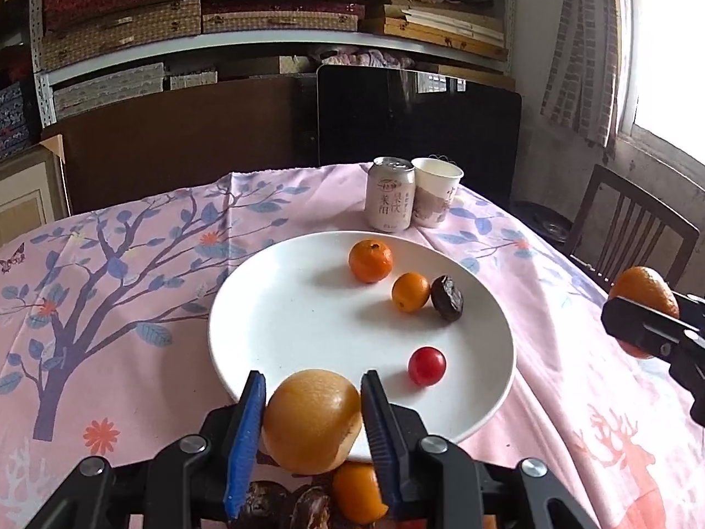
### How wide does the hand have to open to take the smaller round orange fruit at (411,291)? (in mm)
35 mm

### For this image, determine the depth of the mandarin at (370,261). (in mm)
327 mm

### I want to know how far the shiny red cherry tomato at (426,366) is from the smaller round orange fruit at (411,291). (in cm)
8 cm

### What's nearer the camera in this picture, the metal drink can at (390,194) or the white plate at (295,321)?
the white plate

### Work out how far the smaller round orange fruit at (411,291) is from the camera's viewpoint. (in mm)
297 mm

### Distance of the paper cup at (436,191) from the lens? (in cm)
41 cm

